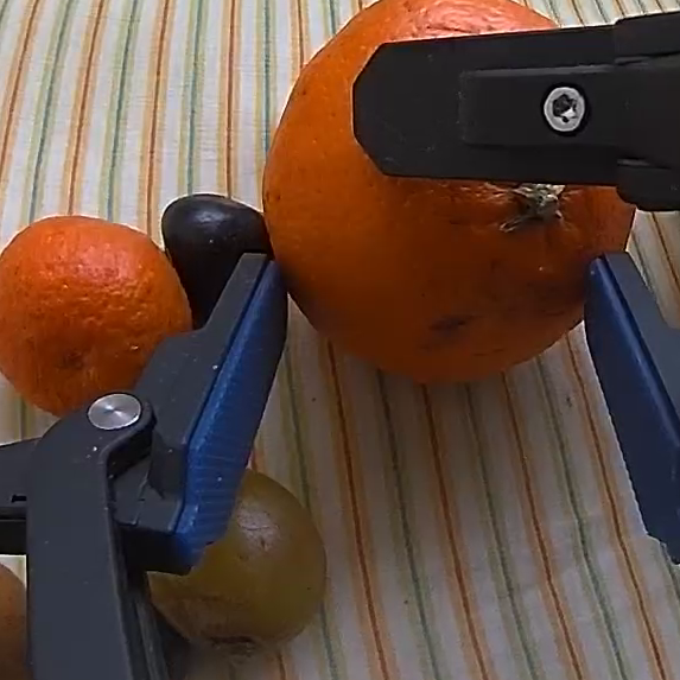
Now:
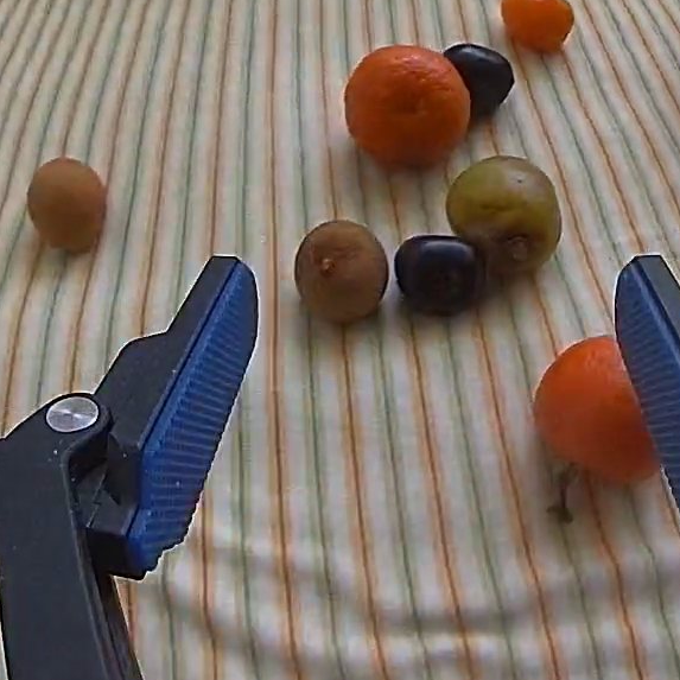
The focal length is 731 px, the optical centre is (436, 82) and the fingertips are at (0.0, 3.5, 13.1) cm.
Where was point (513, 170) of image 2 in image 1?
[250, 514]
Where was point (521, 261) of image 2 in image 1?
[241, 656]
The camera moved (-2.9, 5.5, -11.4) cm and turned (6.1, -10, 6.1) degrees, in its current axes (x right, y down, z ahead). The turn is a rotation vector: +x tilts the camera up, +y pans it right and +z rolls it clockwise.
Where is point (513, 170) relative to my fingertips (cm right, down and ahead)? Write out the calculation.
In image 1: (250, 514)
Lens distortion: too large to triangulate
Depth ≈ 20.5 cm
Right of the camera = (x - centre x) * depth / focal length = (513 - 436) * 20.5 / 731 = 2.2 cm
Down from the camera = (y - centre y) * depth / focal length = (170 - 82) * 20.5 / 731 = 2.5 cm
From the fingertips = (right, down, depth) - fingertips = (2.2, 2.5, 20.5) - (0.0, 3.5, 13.1) = (2.2, -1.0, 7.4) cm
Would the fingertips close on that exact spot? no
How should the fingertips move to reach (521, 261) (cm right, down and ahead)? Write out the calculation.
In image 1: (241, 656)
Lens distortion: too large to triangulate
Depth ≈ 19.4 cm
Right of the camera ≈ 2.3 cm
Down from the camera ≈ 4.9 cm
From the fingertips = (right, down, depth) - fingertips = (2.3, 4.9, 19.4) - (0.0, 3.5, 13.1) = (2.3, 1.4, 6.3) cm
Would the fingertips close on that exact spot? no
